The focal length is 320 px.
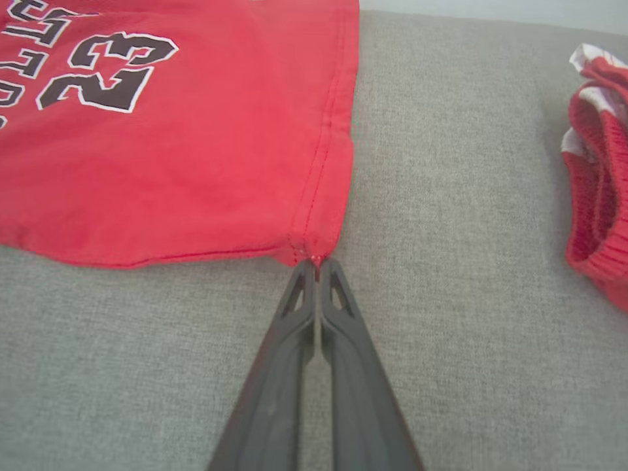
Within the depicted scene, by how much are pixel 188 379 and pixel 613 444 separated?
18.6cm

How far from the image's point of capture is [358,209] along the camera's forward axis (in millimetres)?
175

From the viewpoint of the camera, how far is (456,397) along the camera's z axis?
130 millimetres

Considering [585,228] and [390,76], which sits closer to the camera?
[585,228]

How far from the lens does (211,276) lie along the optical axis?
159 millimetres

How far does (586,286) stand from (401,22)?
257mm

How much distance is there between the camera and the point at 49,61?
0.24 m

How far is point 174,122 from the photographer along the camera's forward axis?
0.20m

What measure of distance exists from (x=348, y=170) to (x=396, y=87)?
0.09 meters

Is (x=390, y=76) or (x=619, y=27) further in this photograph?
(x=619, y=27)

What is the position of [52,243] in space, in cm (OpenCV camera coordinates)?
(-13.5, 0.4, 16.7)

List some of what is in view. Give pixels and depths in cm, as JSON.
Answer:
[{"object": "garment", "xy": [126, 138], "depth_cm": 19.4}]

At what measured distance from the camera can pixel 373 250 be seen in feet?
0.54

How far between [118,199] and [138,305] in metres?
0.06

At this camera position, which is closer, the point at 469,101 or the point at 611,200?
the point at 611,200

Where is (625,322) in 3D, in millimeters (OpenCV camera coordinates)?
(152, 42, 140)

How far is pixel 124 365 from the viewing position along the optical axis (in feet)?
0.46

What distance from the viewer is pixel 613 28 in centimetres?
39.4
